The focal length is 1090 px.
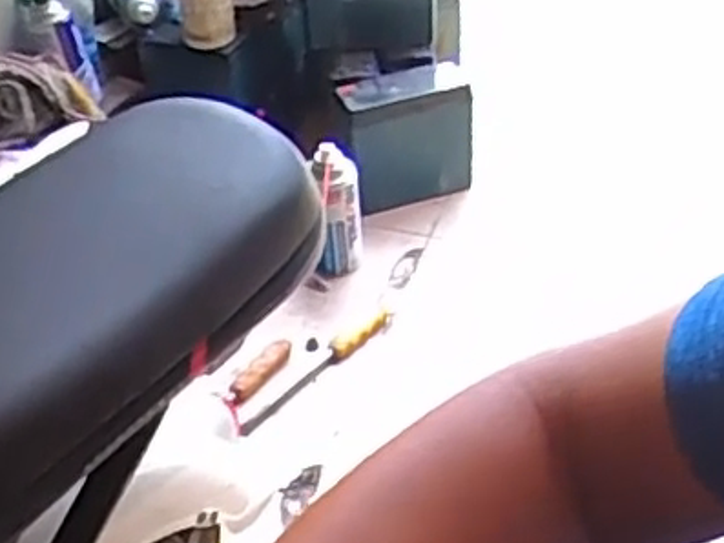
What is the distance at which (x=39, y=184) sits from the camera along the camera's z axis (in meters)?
0.615

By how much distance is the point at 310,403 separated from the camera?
3.983 feet

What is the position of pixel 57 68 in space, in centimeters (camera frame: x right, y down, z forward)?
(-37.6, -25.1, 136.4)

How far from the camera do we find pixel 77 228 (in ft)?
2.010

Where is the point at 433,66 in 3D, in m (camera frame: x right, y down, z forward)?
(0.093, -0.267, 1.415)

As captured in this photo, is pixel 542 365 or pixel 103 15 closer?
pixel 542 365

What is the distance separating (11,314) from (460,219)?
928mm

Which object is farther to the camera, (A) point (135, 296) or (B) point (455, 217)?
(B) point (455, 217)

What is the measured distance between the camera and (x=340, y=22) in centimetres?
142.5

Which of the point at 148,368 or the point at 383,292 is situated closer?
the point at 148,368

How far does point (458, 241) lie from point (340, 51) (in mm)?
293

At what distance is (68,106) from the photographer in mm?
1371

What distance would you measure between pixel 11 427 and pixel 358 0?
99.5cm

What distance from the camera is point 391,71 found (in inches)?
54.97

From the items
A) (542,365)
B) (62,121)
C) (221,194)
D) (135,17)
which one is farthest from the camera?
(135,17)

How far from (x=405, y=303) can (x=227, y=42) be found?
433 millimetres

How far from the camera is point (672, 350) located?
13.85 inches

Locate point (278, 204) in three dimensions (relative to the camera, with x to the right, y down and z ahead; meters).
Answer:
(-0.050, -0.040, 0.652)

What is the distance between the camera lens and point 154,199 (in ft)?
2.058

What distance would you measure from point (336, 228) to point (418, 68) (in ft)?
0.819

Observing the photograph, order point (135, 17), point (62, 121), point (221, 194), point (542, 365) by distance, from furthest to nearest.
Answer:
point (135, 17) → point (62, 121) → point (221, 194) → point (542, 365)

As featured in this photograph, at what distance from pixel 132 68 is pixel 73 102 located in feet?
0.537

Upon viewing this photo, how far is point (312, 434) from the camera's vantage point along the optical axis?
1.179 meters
